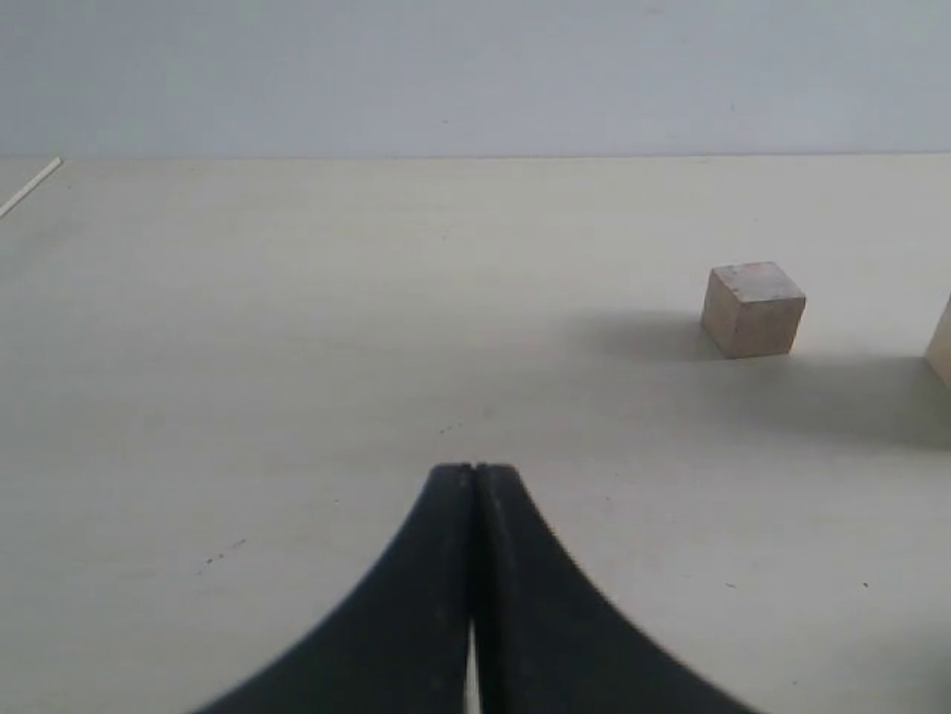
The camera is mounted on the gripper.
<question>Which way to the tiny pale wood cube at (754, 308) from the tool tip, left or right?
A. left
B. right</question>
<answer>B. right</answer>
<question>How far forward along the tool axis does the tiny pale wood cube at (754, 308) sit relative to the gripper's fingertips?
A. 13.8 cm
B. 28.5 cm</question>
<answer>B. 28.5 cm</answer>
